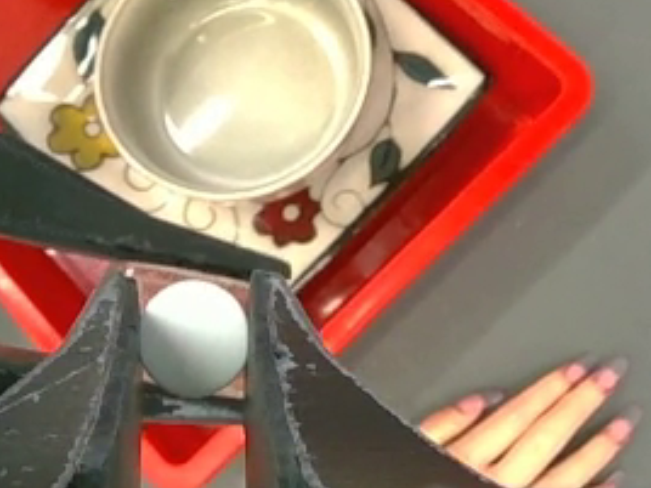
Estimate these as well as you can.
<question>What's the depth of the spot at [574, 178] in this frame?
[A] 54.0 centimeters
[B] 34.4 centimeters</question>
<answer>[A]</answer>
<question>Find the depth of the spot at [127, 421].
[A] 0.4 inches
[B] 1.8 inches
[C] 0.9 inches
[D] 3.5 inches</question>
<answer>[D]</answer>
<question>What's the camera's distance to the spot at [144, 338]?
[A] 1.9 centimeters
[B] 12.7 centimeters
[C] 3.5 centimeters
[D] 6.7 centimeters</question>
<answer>[B]</answer>
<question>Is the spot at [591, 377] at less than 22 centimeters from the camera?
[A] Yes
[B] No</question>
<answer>[B]</answer>
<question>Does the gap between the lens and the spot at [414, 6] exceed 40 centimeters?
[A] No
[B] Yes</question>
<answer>[B]</answer>
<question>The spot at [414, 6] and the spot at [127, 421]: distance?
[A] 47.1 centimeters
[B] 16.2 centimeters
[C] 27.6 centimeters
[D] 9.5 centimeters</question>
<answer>[A]</answer>
